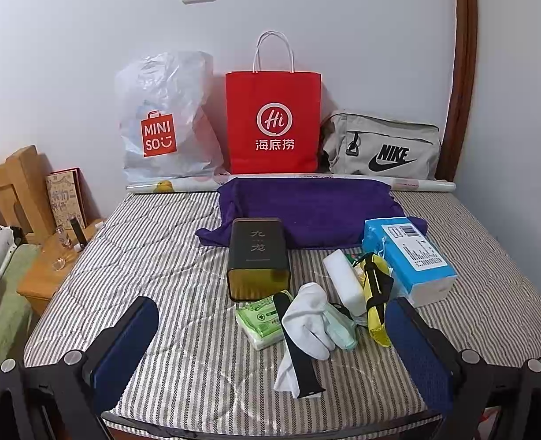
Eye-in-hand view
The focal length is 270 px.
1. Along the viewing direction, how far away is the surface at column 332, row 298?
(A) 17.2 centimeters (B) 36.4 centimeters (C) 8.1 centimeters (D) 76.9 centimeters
(B) 36.4 centimeters
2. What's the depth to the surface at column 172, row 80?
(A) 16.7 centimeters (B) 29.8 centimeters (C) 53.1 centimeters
(C) 53.1 centimeters
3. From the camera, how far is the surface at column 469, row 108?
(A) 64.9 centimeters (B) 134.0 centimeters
(A) 64.9 centimeters
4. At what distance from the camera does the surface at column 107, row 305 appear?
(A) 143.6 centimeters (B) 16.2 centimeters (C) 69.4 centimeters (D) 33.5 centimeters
(D) 33.5 centimeters
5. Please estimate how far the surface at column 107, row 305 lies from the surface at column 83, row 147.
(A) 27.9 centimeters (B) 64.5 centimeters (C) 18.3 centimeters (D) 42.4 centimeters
(B) 64.5 centimeters
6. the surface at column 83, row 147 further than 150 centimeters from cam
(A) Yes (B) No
(B) No
